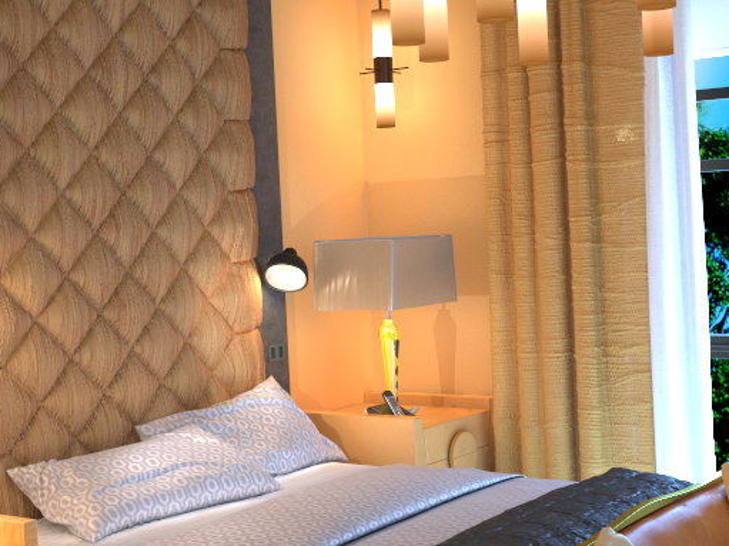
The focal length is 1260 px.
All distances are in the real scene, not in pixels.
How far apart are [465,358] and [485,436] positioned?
1.30 ft

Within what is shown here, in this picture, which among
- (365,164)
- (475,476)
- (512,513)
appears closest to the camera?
(512,513)

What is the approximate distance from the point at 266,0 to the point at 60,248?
1.60m

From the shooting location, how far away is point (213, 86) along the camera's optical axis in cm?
512

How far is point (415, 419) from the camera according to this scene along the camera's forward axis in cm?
518

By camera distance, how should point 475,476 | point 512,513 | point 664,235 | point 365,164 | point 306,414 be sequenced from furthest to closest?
1. point 365,164
2. point 306,414
3. point 664,235
4. point 475,476
5. point 512,513

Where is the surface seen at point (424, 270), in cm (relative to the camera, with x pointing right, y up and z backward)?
(26, 1, -538)

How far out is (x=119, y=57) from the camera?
15.4 ft

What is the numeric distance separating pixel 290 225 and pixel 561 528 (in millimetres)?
2425

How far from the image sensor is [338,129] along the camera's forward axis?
5.94 meters

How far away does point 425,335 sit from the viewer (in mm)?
5947

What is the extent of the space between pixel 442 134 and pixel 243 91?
3.44 ft

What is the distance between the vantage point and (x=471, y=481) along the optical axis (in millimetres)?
4425

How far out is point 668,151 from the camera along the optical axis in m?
5.07

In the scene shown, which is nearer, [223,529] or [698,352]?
[223,529]

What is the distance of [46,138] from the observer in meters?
4.43

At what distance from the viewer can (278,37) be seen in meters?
5.59

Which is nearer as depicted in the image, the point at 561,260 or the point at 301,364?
the point at 561,260

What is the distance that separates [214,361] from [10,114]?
1.34 meters

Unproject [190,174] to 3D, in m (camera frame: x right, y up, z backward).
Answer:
(-0.69, 0.39, -5.04)

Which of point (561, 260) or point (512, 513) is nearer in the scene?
point (512, 513)

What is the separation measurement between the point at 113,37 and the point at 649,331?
241 centimetres

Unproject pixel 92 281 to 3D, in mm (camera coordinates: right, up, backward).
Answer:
(-983, -31, -4580)
